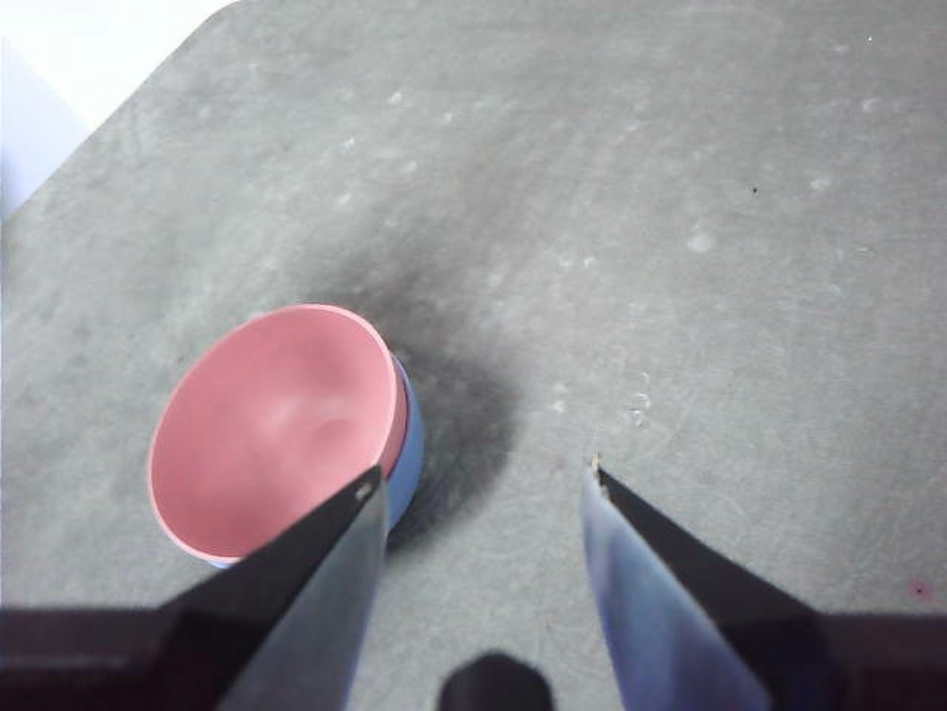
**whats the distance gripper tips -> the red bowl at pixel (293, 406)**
32.7cm

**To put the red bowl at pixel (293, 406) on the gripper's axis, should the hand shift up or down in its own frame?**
down

